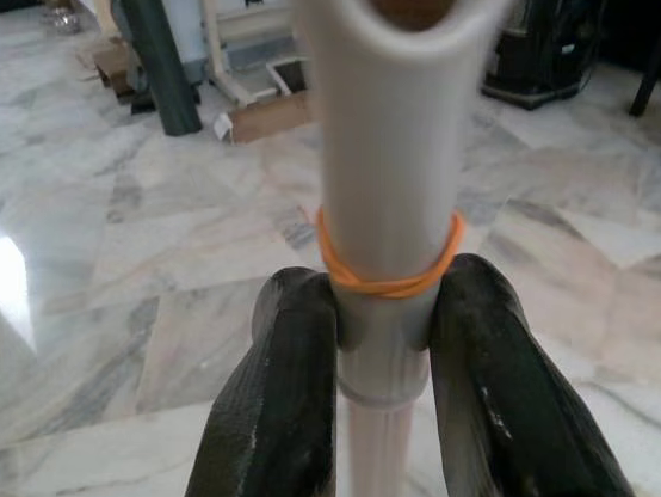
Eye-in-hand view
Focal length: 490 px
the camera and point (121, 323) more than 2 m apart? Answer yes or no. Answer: No
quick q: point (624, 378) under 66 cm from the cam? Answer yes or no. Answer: No
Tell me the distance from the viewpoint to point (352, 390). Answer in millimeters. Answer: The depth is 103 mm.
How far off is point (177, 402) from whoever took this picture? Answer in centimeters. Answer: Somewhere near 92.3 cm.
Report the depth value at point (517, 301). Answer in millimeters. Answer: Estimated at 79 mm.
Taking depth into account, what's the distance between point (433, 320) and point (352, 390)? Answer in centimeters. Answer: Around 2.6 cm, point to point.
